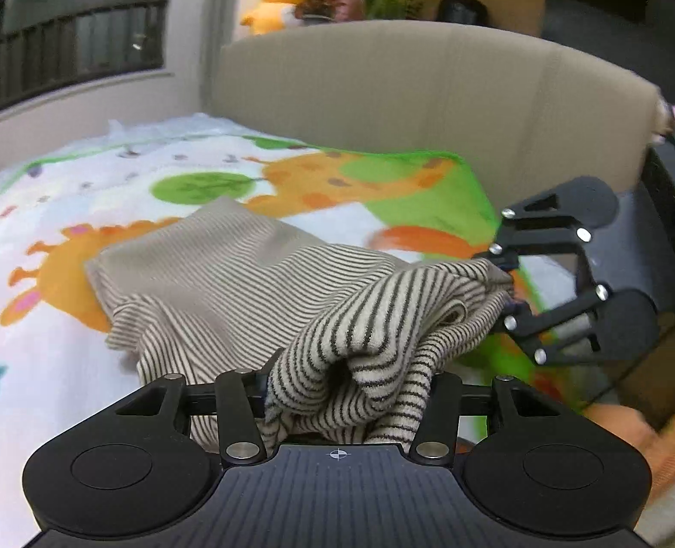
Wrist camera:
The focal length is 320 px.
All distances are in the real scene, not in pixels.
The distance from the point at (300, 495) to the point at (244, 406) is 4 centimetres.
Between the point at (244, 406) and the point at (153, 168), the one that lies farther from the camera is the point at (153, 168).
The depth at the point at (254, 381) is 10 centimetres.
